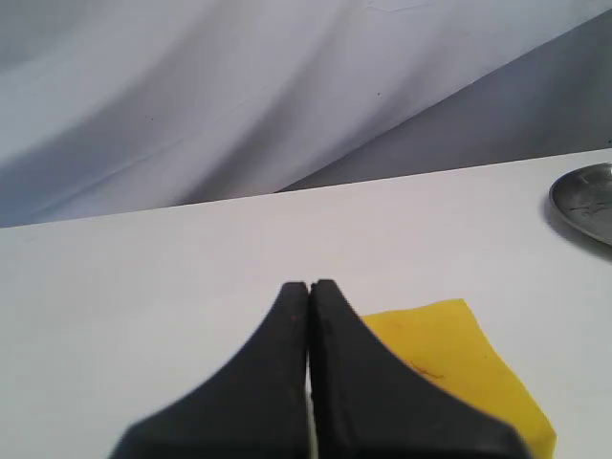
- How far does the arm still need to advance before the fingertips are even with the plate near [589, 202]?
- 0.330 meters
- How far does the arm still need to advance before the fingertips are even with the yellow sponge near [449, 353]?
- 0.103 meters
- The yellow sponge near [449, 353], left or right of the fingertips, and how much?
- 0.074 meters to the right
- For the plate near [589, 202], what's the left/right correction for the gripper?
- 0.273 meters to the right
- how far up or down should you move the gripper, in its own frame, to line up on the yellow sponge near [449, 353]?
- 0.085 meters down
